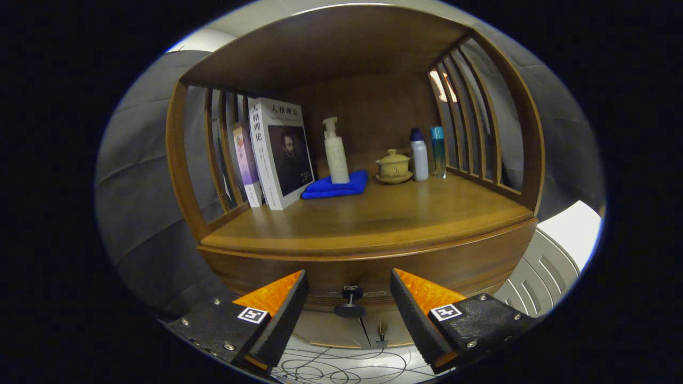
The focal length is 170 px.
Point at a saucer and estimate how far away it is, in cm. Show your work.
Location: (392, 180)
Edge pixels: (377, 179), (411, 176)
Span in pixels = sqrt((411 - 377)^2 + (179 - 176)^2) = 34 px
Physical span ≈ 7.5 cm
Distance = focal length * physical span / span in pixels = 170 * 7.5 / 34 = 37.5 cm
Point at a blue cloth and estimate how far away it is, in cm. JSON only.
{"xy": [321, 190], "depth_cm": 36.2}
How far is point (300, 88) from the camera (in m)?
0.413
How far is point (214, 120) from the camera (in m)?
0.258
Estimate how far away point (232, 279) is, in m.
0.212
